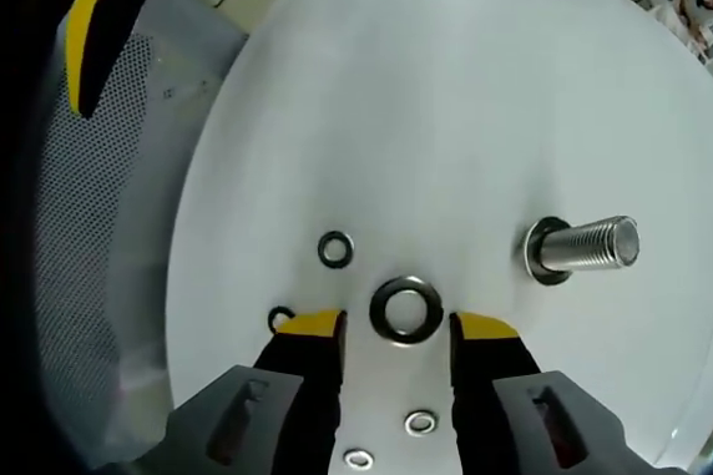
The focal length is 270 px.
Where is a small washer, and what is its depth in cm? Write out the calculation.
Position in the image: (334, 236)
Opposite edges: (335, 231), (335, 268)
Apparent span = 268 − 231 = 37 px
Actual span ≈ 1.9 cm
Distance from the camera = focal length × actual span ÷ apparent span = 270 × 1.9 ÷ 37 = 13.9 cm
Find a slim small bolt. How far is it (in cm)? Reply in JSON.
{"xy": [559, 248], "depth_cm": 9.7}
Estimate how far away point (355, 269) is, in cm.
12.9
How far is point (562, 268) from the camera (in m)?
0.10
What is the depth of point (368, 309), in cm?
12.4
